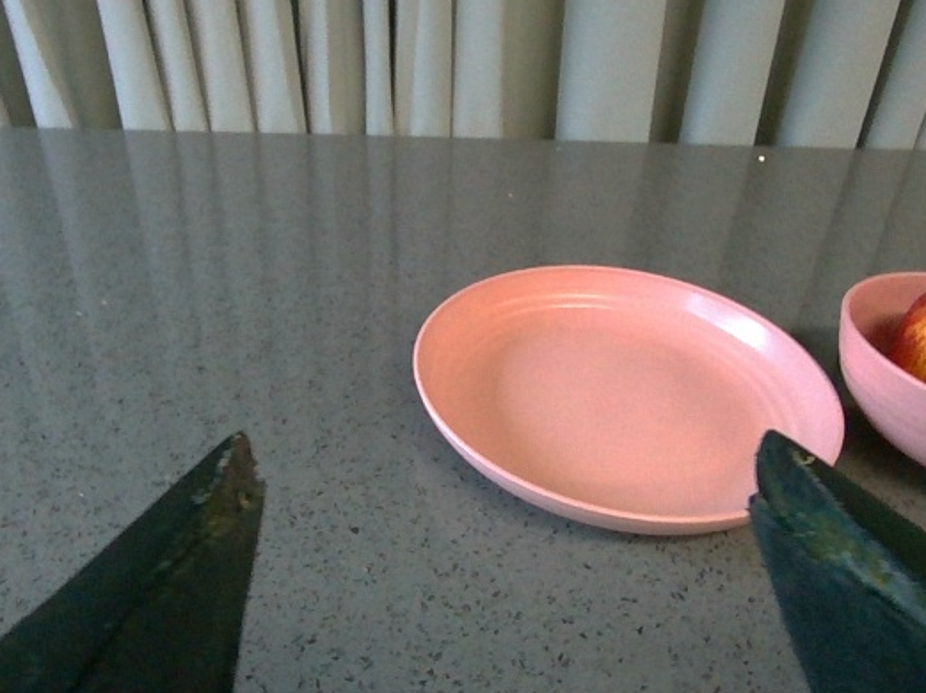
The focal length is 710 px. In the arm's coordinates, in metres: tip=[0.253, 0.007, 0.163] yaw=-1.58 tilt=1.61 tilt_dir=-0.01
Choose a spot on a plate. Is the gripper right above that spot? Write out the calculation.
Plate: pixel (615, 397)
Where the gripper would land: below the picture
Offset right in the picture ≈ 0.090 m
Offset up in the picture ≈ 0.208 m
Picture right, in the arm's axes = (cos(yaw), sin(yaw)) = (cos(-1.58), sin(-1.58)) = (-0.009, -1.000)
Picture up, in the arm's axes = (-sin(yaw), cos(yaw)) = (1.000, -0.009)
Move = offset right × picture right + offset up × picture up = 0.090 × (-0.009, -1.000) + 0.208 × (1.000, -0.009) = (0.207, -0.092) m
Target = tip + move = (0.253, 0.007) + (0.207, -0.092) = (0.460, -0.085) m
Distance to move = √(0.207² + (-0.092)²) = 0.227 m
Lined up (within 0.02 m)? 0.227 ≥ 0.02, so no
